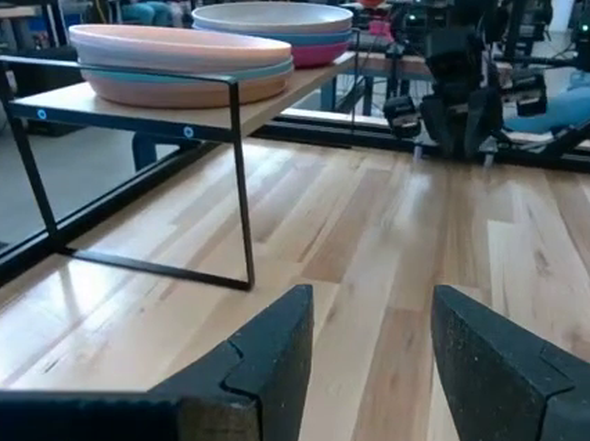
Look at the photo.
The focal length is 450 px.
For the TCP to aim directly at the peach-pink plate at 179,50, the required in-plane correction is twelve centimetres to the left and seven centimetres up.
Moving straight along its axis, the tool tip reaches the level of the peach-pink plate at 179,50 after twenty-five centimetres.
